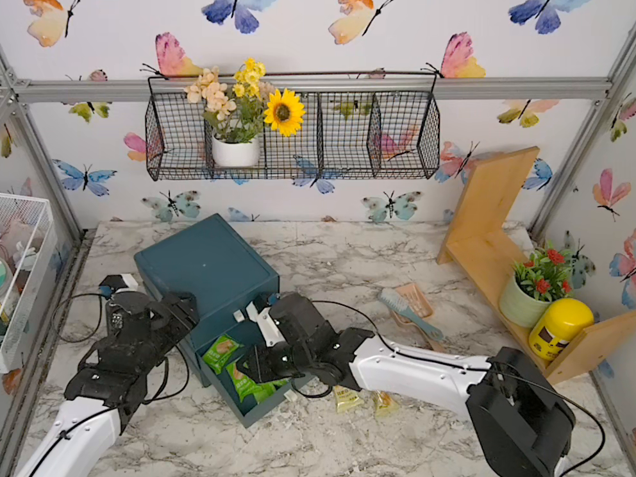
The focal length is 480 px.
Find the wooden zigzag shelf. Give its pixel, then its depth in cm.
(476, 241), 110.2 cm
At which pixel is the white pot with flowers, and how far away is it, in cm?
(244, 152), 94.2 cm
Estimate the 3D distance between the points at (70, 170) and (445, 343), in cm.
93.2
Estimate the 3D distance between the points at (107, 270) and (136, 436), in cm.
43.0
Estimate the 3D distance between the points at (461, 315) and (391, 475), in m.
0.40
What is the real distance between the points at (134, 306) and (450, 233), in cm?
74.1
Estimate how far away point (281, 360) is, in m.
0.77
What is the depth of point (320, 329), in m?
0.71
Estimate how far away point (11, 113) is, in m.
0.95
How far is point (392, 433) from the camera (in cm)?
90.4
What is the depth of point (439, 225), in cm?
124.0
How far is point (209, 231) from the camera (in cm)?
92.4
